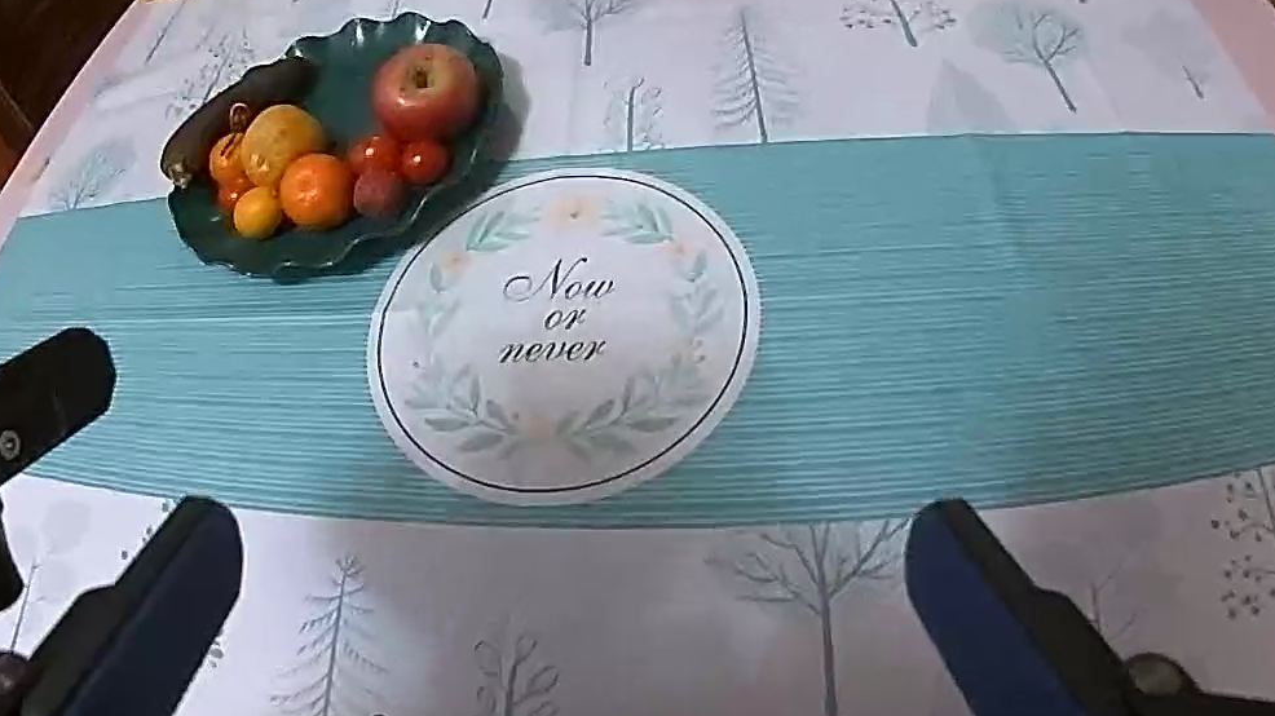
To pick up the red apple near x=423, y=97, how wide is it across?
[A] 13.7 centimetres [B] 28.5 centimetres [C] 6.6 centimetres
[C]
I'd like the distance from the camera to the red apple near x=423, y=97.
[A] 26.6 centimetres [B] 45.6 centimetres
[B]
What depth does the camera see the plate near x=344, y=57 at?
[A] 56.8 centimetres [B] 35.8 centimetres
[A]
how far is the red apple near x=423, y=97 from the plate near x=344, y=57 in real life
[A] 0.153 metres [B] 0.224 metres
[A]
